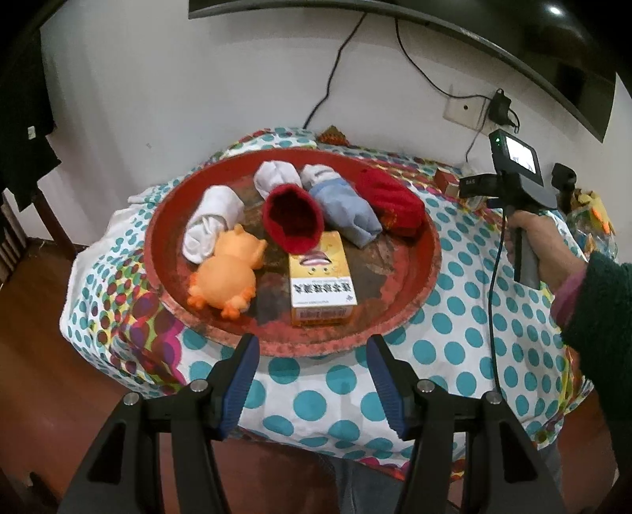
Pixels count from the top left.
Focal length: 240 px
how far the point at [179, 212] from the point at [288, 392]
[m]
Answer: Straight-line distance, the point at [179, 212] to the point at [288, 392]: 0.249 m.
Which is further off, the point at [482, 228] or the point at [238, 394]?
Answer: Of the point at [482, 228] and the point at [238, 394], the more distant from the viewpoint is the point at [482, 228].
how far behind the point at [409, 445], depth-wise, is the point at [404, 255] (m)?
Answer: The depth of the point at [404, 255] exceeds that of the point at [409, 445] by 0.121 m.
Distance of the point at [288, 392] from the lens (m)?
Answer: The point at [288, 392] has a depth from the camera of 0.166 m.
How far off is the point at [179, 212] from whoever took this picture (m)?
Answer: The camera depth at the point at [179, 212] is 0.271 m.
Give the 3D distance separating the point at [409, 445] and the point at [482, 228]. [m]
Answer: Going straight from the point at [409, 445] to the point at [482, 228] covers 0.348 m.
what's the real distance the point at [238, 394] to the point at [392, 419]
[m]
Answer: The distance of the point at [238, 394] from the point at [392, 419] is about 0.059 m.
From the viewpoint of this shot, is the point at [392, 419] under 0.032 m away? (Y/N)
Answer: N
